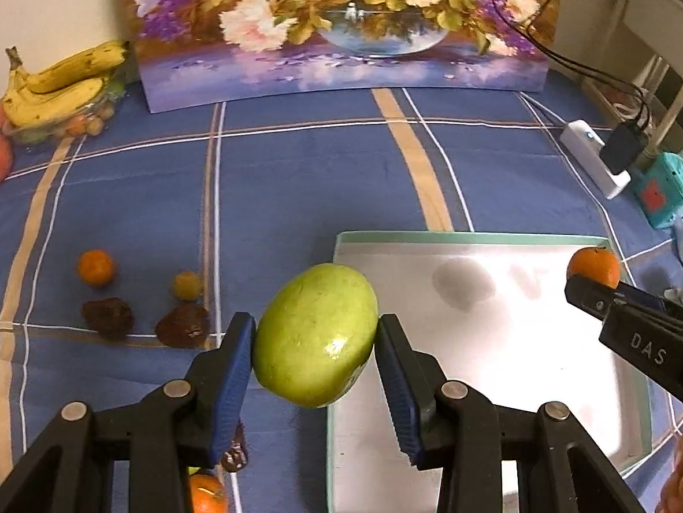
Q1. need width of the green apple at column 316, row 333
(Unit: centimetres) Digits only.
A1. 3.4

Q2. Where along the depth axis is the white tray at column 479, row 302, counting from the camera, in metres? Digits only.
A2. 0.272

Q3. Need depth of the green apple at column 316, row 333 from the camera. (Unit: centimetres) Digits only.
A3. 9.8

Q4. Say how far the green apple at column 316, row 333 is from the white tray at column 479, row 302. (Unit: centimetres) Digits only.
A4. 22.7

